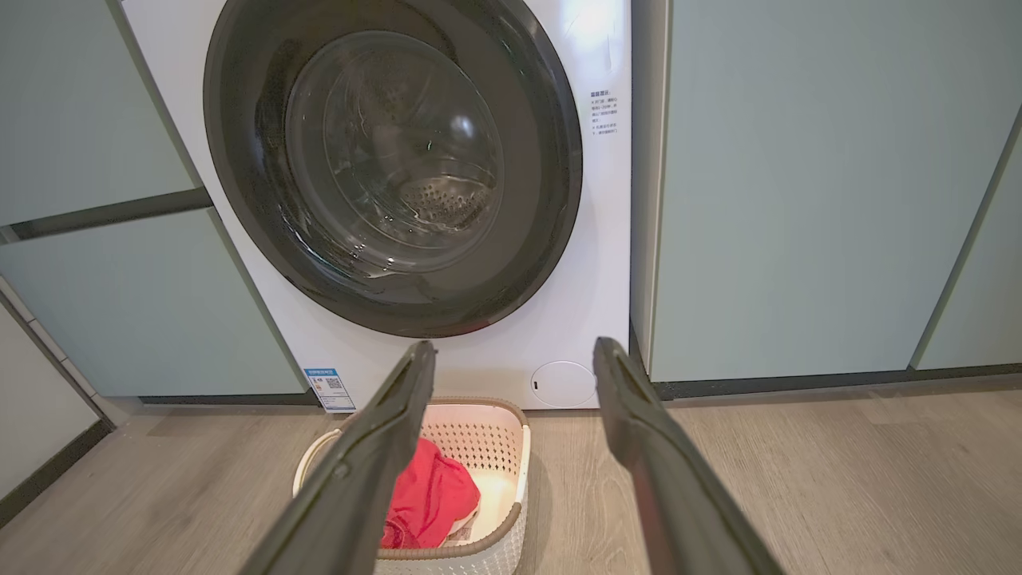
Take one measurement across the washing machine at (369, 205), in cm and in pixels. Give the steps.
Real size ≈ 59.4 cm
Opposite edges: (215, 205), (629, 205)
Size in pixels = 629 - 215 = 414 px
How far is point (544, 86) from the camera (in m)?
0.413
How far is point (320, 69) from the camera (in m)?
0.465
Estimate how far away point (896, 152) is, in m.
0.447
